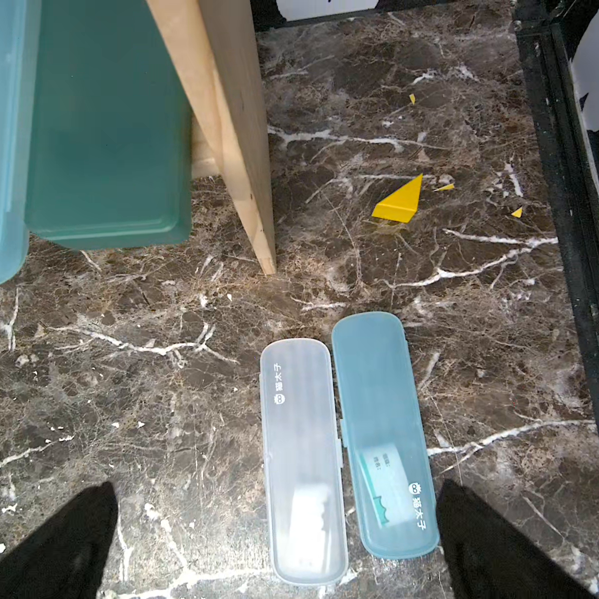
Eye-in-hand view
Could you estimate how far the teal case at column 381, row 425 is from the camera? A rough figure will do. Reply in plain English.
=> Approximately 33cm.
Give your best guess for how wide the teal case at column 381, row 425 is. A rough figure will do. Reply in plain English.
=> Best guess: 8cm.
